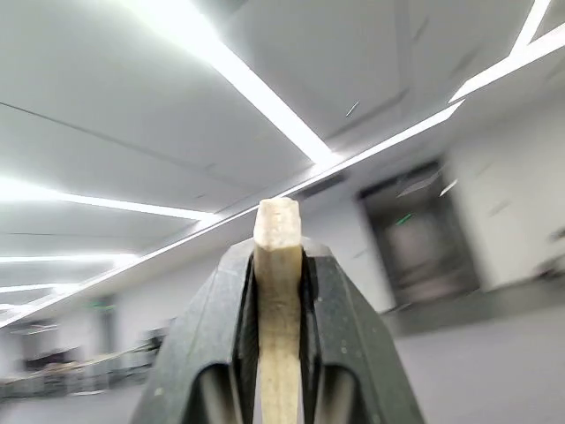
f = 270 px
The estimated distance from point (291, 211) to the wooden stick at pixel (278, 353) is 45 millimeters.
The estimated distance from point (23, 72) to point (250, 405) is 2172 millimeters.
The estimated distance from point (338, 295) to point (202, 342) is 32 millimeters.
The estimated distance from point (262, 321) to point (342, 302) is 28 millimeters.
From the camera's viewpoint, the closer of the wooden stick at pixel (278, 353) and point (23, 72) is the wooden stick at pixel (278, 353).
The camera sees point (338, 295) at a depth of 64 millimeters.
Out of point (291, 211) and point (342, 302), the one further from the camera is point (291, 211).
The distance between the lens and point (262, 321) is 80 millimeters.
